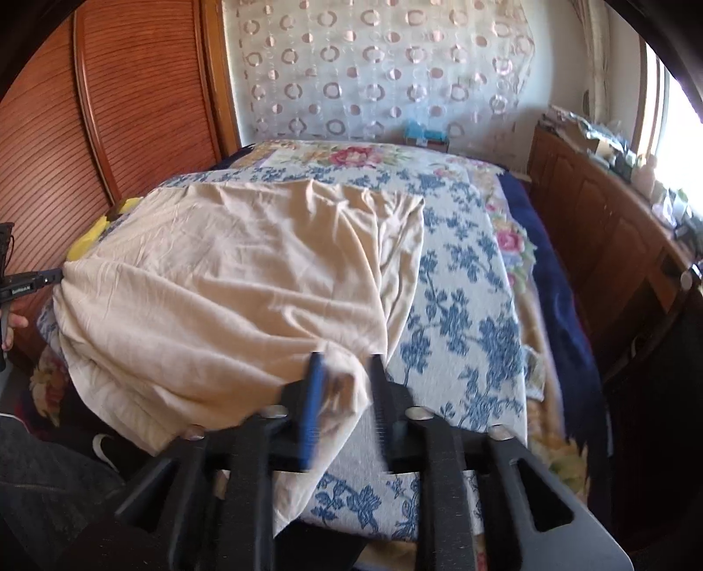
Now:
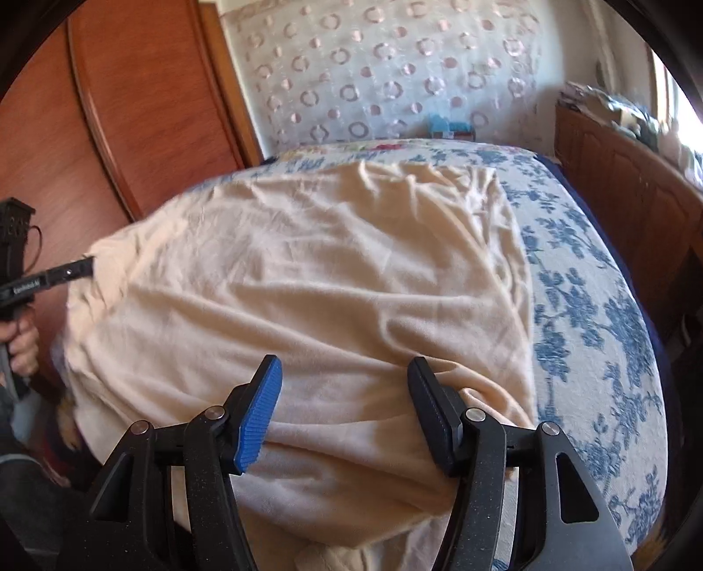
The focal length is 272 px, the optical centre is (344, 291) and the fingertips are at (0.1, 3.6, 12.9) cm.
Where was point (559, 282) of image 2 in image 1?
[442, 299]
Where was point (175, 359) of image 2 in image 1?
[152, 331]
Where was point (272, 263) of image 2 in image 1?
[226, 264]
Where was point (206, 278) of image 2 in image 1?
[178, 270]
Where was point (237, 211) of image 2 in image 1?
[206, 214]
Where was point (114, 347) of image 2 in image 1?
[103, 318]
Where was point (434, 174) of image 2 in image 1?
[364, 200]
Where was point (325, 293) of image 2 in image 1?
[258, 291]
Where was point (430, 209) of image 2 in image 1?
[345, 234]
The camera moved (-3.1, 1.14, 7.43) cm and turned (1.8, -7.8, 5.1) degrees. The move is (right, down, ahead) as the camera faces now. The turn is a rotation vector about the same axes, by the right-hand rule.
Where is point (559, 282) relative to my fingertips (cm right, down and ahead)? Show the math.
Same point in image 1: (442, 299)
Lens distortion: too large to triangulate
Estimated depth: about 14.7 cm
Right of the camera: about 15.2 cm
Down from the camera: about -0.6 cm
From the fingertips = (right, down, depth) - fingertips = (15.2, -0.6, 14.7) - (0.1, 3.6, 12.9) = (15.1, -4.2, 1.8) cm
If I closed now, would that point be between the fingertips? no
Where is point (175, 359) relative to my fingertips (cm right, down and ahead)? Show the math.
Same point in image 1: (152, 331)
Lens distortion: too large to triangulate
Estimated depth: about 16.0 cm
Right of the camera: about -11.9 cm
Down from the camera: about 4.8 cm
From the fingertips = (right, down, depth) - fingertips = (-11.9, 4.8, 16.0) - (0.1, 3.6, 12.9) = (-12.0, 1.2, 3.1) cm
If I closed now, would that point be between the fingertips? no
